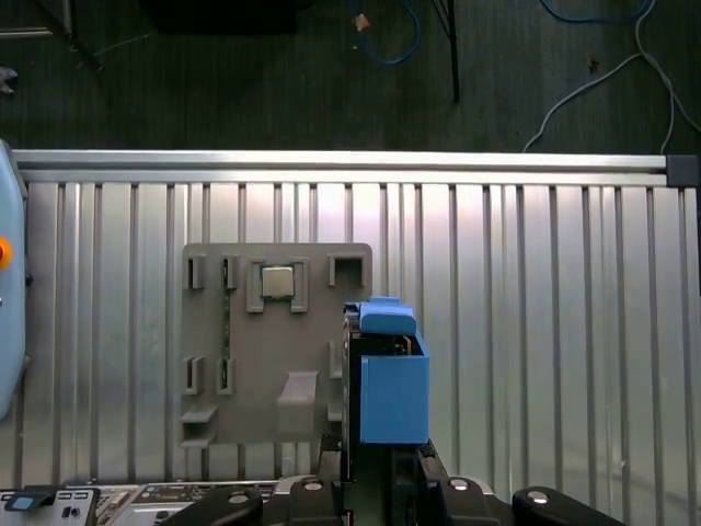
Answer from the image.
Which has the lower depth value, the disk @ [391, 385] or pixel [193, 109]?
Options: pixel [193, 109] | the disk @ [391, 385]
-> the disk @ [391, 385]
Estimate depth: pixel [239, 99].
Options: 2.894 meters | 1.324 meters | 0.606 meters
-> 1.324 meters
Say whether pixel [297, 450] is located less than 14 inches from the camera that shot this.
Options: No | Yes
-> No
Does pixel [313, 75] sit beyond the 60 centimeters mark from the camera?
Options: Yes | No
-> Yes
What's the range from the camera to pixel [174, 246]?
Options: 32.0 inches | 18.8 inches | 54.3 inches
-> 18.8 inches
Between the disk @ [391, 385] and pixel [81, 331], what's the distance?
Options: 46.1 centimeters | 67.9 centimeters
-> 46.1 centimeters
